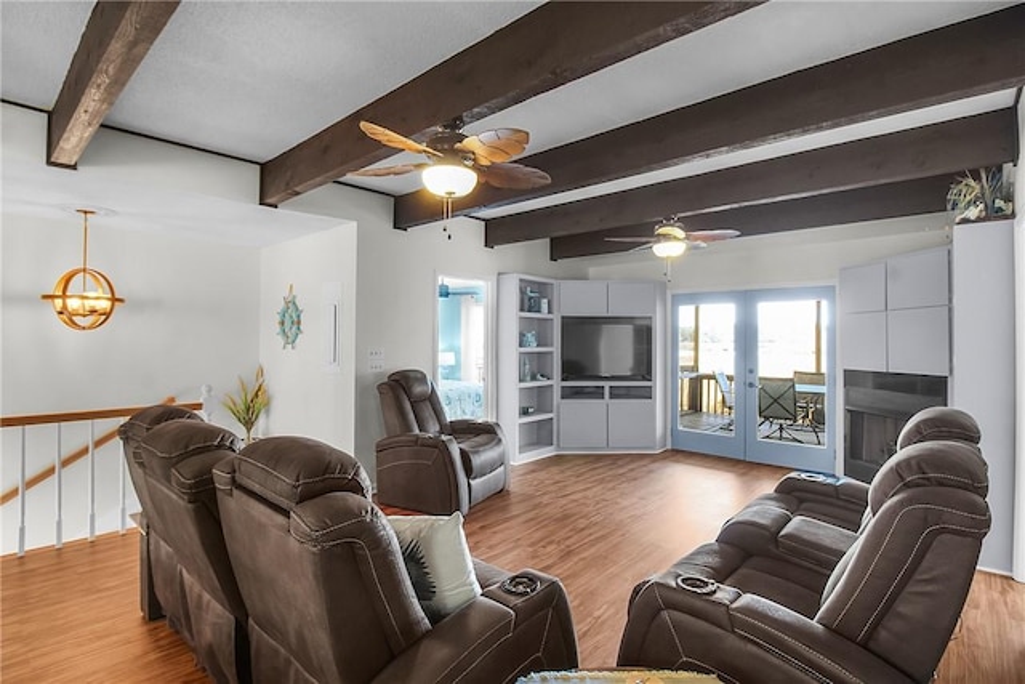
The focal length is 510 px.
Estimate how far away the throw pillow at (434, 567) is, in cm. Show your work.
Edge pixels: (394, 515), (435, 623)
Actual span ≈ 34.5 cm
Apparent span = √((435 - 394)² + (623 - 515)²) = 116 px
Distance = focal length × actual span / apparent span = 510 × 34.5 / 116 = 151.7 cm
